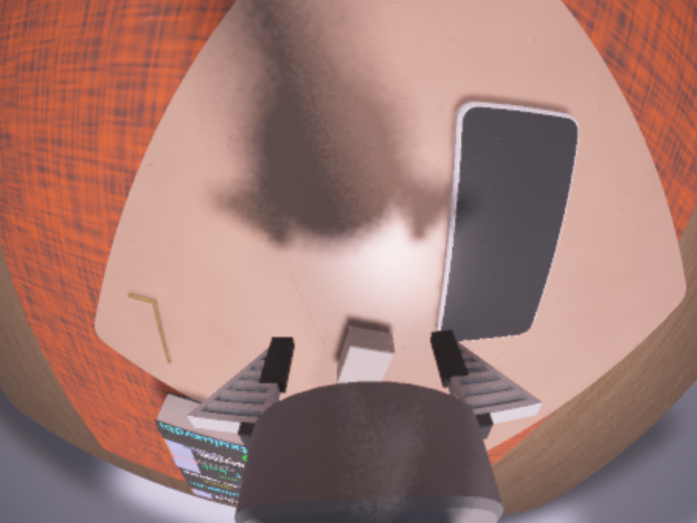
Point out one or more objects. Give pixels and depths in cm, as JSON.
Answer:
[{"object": "block", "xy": [365, 356], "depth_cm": 19.6}, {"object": "phone", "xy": [503, 216], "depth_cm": 15.8}, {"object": "hex key", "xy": [157, 318], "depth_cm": 20.9}]

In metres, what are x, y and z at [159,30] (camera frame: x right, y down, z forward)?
(-0.102, -0.121, 0.118)

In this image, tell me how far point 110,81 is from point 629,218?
1.129 feet

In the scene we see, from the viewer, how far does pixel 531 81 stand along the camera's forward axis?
0.127 meters

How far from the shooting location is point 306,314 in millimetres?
205

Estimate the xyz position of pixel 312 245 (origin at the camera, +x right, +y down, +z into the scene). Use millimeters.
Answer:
(-20, -9, 179)

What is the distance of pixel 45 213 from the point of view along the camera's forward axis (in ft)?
0.561

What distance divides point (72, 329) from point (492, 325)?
1.245ft

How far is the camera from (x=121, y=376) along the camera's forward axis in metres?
0.264

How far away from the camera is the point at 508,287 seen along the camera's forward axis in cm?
18.2

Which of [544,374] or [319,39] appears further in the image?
[544,374]

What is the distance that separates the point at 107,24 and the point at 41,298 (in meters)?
0.266

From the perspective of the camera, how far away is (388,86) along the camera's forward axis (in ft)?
0.442

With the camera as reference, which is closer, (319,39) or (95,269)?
(319,39)

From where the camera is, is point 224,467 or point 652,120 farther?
point 224,467

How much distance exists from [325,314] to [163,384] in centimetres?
19.5

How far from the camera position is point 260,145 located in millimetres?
150

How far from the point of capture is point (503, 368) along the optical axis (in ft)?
0.767
